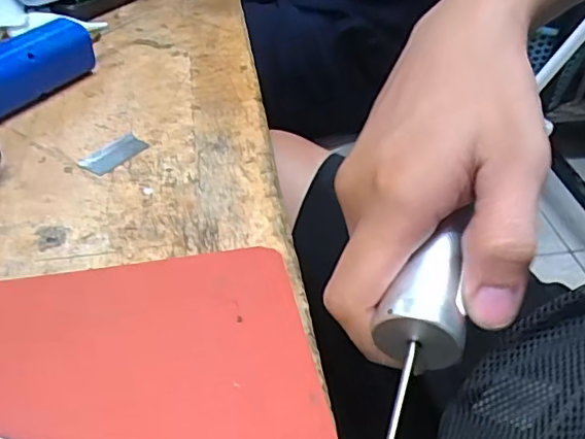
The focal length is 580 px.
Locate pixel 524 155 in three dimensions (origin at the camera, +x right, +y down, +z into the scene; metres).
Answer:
(0.085, -0.024, 0.211)

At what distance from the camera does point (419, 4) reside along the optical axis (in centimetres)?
79.1

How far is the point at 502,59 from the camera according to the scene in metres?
0.23

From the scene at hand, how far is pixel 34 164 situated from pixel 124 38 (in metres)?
0.17

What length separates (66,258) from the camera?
0.27 meters

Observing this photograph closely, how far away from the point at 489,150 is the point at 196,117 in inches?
8.23

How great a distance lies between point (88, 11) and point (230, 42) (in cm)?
11.9

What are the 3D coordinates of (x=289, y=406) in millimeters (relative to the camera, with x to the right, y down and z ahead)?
(-1, 69, 212)

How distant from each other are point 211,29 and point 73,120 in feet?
0.53

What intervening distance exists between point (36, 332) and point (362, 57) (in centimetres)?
62.2

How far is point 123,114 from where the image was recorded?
36.6 cm

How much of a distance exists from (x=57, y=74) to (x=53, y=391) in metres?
0.23

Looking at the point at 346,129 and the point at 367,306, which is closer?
the point at 367,306

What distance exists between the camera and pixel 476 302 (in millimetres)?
207

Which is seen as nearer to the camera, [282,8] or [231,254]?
[231,254]

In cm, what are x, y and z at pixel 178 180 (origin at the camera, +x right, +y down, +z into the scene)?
(-6.3, -2.1, 31.7)

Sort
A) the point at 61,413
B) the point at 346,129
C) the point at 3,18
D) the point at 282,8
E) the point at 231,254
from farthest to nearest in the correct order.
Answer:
the point at 346,129
the point at 282,8
the point at 3,18
the point at 231,254
the point at 61,413

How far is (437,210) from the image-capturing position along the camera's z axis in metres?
0.21

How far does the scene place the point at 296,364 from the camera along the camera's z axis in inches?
9.01

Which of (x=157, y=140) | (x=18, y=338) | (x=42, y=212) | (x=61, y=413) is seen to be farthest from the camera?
(x=157, y=140)

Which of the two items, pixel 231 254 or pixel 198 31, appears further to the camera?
pixel 198 31

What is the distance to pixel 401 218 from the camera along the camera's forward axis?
21.3cm

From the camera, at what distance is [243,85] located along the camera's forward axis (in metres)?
0.40
